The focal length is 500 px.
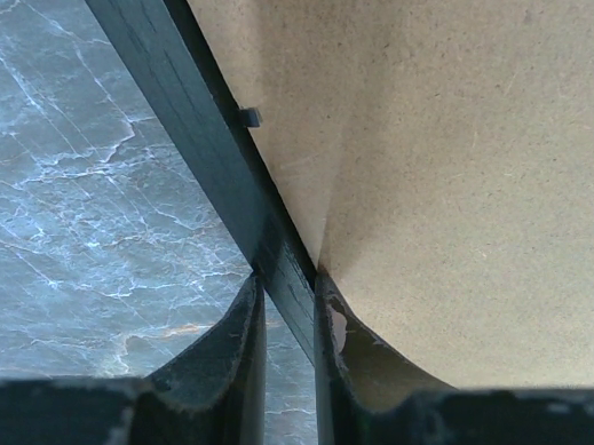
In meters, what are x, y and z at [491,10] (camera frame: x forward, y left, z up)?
(0.093, -0.037, 0.040)

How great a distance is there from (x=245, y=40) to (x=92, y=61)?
3.8 centimetres

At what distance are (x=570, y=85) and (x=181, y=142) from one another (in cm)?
9.1

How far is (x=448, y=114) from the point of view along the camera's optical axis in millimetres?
111

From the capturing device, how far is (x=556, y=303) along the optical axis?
151mm

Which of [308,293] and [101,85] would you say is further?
[308,293]

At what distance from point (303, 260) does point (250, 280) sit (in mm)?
25

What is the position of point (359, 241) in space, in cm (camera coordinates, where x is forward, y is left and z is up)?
(14.8, -1.9, -0.6)

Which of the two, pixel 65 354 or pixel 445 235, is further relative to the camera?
pixel 65 354

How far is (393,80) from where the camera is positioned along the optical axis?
107 millimetres

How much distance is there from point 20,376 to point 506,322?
0.260 metres

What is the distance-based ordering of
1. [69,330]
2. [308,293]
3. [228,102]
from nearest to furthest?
[228,102] < [308,293] < [69,330]

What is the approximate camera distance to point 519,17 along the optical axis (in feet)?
0.306

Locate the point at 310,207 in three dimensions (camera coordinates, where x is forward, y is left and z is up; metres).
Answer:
(0.140, -0.004, 0.004)

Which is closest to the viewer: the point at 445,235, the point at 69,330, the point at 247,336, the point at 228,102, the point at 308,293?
the point at 247,336

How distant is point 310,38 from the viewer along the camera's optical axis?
0.103 meters

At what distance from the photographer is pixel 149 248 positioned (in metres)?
0.168

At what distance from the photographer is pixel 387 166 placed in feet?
0.408

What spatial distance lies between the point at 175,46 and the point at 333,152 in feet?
0.146

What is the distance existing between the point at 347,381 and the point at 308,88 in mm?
66

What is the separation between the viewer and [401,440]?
0.131ft

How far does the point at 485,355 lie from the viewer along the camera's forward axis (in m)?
0.181

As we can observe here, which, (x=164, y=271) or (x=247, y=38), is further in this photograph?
(x=164, y=271)
